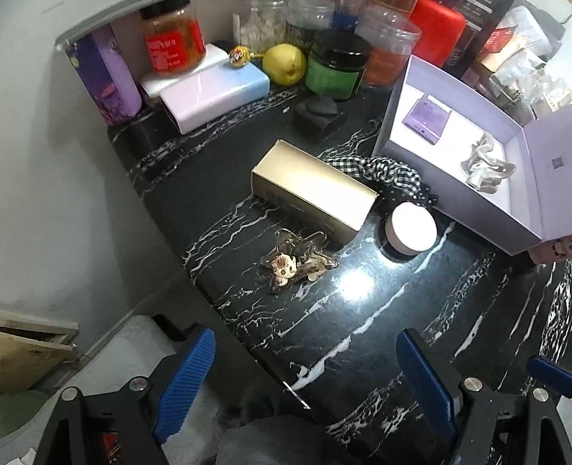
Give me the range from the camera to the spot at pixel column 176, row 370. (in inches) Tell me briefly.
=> The spot at pixel column 176, row 370 appears at a camera distance of 3.0 inches.
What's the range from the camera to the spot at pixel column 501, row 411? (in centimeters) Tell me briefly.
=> Looking through the camera, the spot at pixel column 501, row 411 is about 4.5 centimeters away.
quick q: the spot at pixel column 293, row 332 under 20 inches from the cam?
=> yes
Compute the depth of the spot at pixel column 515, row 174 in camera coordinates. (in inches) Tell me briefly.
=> The distance from the camera to the spot at pixel column 515, row 174 is 10.6 inches.
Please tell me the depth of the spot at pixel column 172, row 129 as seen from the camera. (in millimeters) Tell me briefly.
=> The spot at pixel column 172, row 129 sits 273 millimeters from the camera.
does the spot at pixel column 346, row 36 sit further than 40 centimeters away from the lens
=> no
